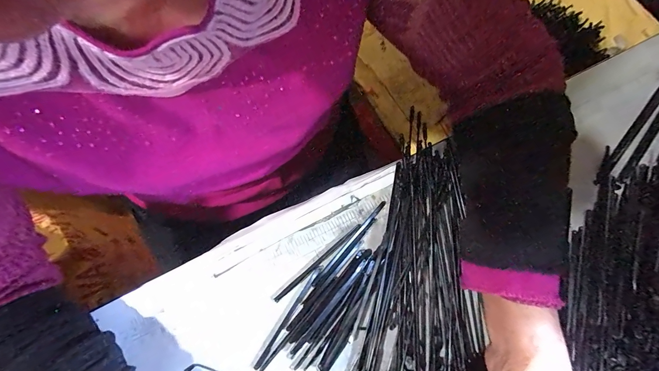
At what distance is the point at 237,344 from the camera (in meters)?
0.258

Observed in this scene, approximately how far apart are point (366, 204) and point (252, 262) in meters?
0.117

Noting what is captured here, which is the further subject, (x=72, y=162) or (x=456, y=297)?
(x=456, y=297)

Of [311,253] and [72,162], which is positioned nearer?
[72,162]

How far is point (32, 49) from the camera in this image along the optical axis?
15.4cm

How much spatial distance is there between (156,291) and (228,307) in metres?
0.066

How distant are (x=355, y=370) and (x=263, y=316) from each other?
0.299 feet

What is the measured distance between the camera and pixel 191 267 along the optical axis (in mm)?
268

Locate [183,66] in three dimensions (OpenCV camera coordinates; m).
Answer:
(-0.098, -0.080, 0.201)

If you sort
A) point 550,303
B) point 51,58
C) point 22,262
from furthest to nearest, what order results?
point 22,262, point 550,303, point 51,58

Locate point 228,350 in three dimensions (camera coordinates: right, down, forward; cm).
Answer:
(-8.7, 14.2, 25.7)

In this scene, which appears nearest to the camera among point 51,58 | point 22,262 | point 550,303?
point 51,58

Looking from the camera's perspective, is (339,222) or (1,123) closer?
(1,123)

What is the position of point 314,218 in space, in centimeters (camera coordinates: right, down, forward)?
(-1.4, 3.0, 27.4)

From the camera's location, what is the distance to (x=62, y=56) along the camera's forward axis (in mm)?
164

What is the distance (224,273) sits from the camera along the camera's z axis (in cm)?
26.8

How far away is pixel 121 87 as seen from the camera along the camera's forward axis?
18.9 cm

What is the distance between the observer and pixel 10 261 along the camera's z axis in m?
0.221

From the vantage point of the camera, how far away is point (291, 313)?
0.263m

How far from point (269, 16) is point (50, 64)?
12.3 centimetres

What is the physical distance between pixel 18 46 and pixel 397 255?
11.05 inches

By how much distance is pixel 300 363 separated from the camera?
255 millimetres

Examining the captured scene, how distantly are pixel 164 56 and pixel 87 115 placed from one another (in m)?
0.068
